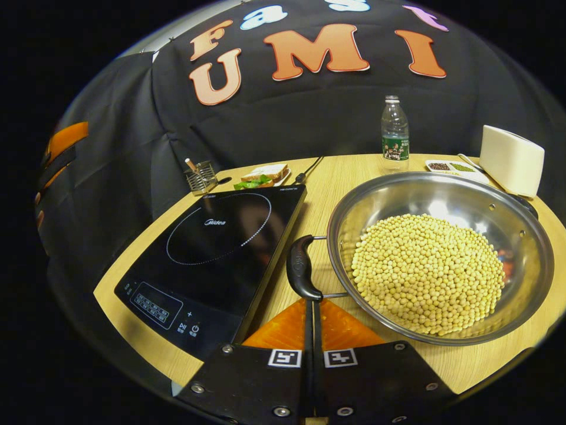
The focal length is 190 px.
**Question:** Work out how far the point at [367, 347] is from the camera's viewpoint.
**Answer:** It's roughly 5.9 cm from the lens.

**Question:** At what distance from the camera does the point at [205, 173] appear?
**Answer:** It's 54.2 cm away.

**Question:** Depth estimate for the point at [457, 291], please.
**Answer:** Roughly 11.3 cm.

